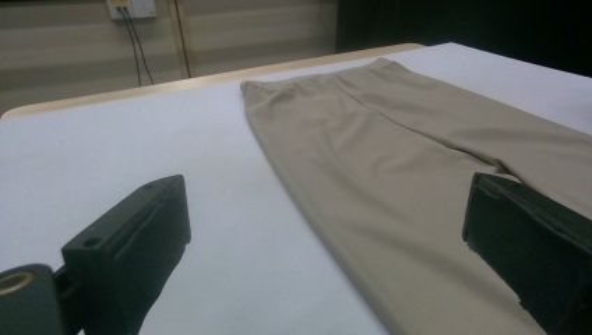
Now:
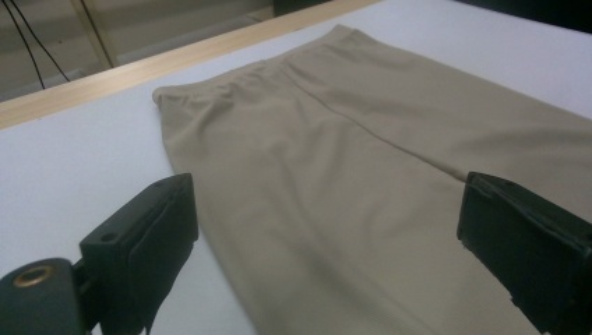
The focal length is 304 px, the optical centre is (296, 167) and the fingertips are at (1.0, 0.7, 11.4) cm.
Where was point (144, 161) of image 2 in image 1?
[229, 118]
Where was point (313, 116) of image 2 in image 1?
[350, 107]
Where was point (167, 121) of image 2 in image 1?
[249, 98]
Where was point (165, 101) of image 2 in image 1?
[250, 86]
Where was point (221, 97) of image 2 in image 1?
[287, 89]
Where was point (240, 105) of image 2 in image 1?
[299, 97]
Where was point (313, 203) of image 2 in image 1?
[341, 149]
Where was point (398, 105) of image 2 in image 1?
[416, 107]
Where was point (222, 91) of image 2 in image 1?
[288, 87]
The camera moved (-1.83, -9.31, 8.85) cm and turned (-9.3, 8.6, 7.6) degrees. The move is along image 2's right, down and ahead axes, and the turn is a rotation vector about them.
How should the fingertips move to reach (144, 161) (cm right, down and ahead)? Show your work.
In image 1: (229, 118)
Lens distortion: small
Corrected for the turn = (229, 118) rotated by (9.3, -8.6, -7.6) degrees = (165, 75)
Parallax in y = 75 - 161 = -86 px
Pixels from centre = 75 - 167 = -92 px
Depth = (focal length * move down - pixels from centre * move ahead) / parallax = (304 * (-9.31) - (-92) * 8.85) / (-86) = (-2830.24 - (-814.2)) / (-86) = -2016.04 / (-86) = 23.4 cm
Right of the camera = (x - centre x) * depth / focal length = (144 - 296) * 23.4 / 304 = -11.7 cm
Down from the camera = (y - centre y) * depth / focal length = (161 - 167) * 23.4 / 304 = -0.5 cm
Offset = (right, down, depth) - fingertips = (-11.7, -0.5, 23.4) - (1.0, 0.7, 11.4) = (-12.7, -1.2, 12.0) cm
Would closing now pinch that exact spot? no
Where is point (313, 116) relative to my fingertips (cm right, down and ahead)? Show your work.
In image 1: (350, 107)
Lens distortion: small
Corrected for the turn = (350, 107) rotated by (9.3, -8.6, -7.6) degrees = (293, 51)
Parallax in y = 51 - 116 = -65 px
Pixels from centre = 51 - 167 = -116 px
Depth = (focal length * move down - pixels from centre * move ahead) / parallax = (304 * (-9.31) - (-116) * 8.85) / (-65) = (-2830.24 - (-1026.6)) / (-65) = -1803.64 / (-65) = 27.7 cm
Right of the camera = (x - centre x) * depth / focal length = (313 - 296) * 27.7 / 304 = 1.5 cm
Down from the camera = (y - centre y) * depth / focal length = (116 - 167) * 27.7 / 304 = -4.6 cm
Offset = (right, down, depth) - fingertips = (1.5, -4.6, 27.7) - (1.0, 0.7, 11.4) = (0.5, -5.3, 16.3) cm
Would closing now pinch that exact spot? no
